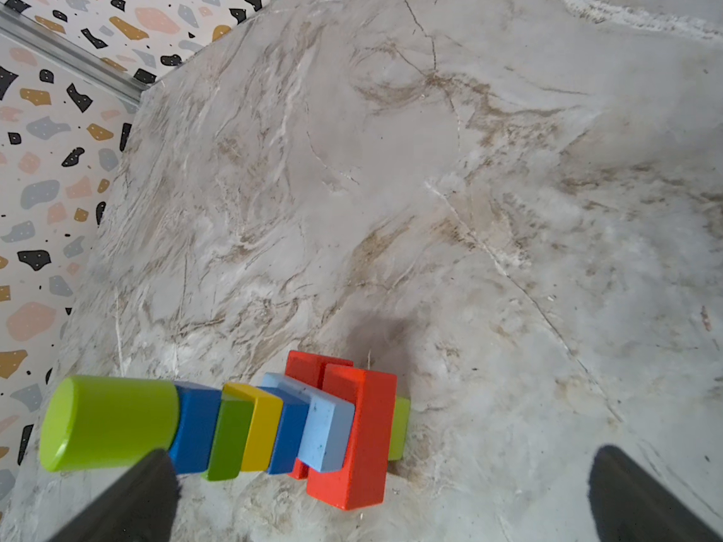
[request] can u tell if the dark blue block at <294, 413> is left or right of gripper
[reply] Left.
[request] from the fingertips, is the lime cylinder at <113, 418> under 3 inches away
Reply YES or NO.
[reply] NO.
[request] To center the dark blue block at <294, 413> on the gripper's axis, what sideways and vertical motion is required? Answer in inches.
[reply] Left by 1.6 inches, then down by 3.1 inches.
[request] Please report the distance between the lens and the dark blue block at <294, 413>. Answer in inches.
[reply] 8.0 inches.
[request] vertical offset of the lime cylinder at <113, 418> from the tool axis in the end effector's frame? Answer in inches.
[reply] Down by 1.5 inches.
